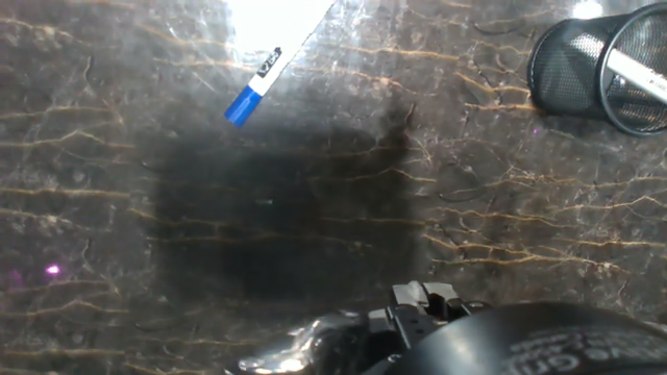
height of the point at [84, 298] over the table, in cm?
roughly 0.0 cm
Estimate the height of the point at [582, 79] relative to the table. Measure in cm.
roughly 2.9 cm
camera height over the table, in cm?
roughly 39.0 cm
